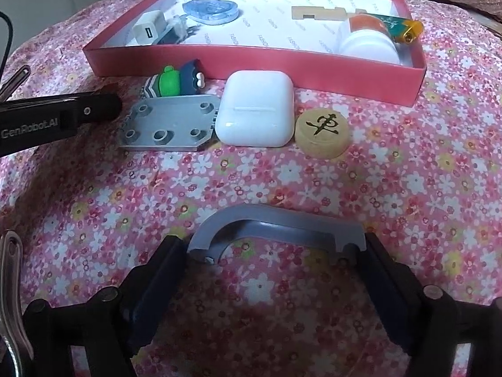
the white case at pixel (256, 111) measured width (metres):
0.041
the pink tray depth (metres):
0.162
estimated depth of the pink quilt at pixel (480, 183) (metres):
0.128
